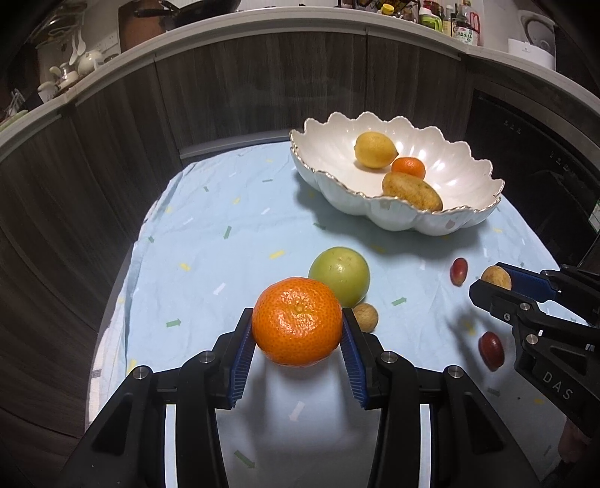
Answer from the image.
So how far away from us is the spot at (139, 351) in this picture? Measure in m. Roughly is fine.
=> Roughly 0.15 m
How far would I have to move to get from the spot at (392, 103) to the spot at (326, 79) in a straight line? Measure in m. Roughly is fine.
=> Roughly 0.22 m
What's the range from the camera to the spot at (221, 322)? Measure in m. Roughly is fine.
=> Roughly 0.17 m
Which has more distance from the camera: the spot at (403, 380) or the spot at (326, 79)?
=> The spot at (326, 79)
